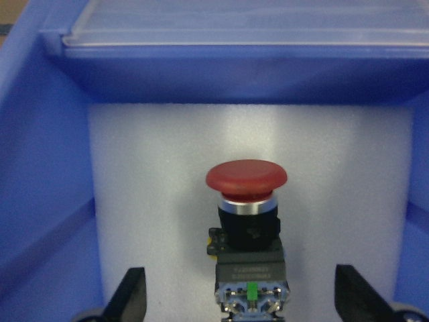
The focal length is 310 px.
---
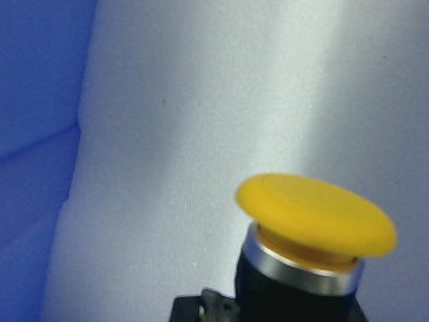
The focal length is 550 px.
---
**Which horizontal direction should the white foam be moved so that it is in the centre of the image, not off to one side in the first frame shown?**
left

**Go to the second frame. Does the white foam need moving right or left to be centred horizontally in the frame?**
left

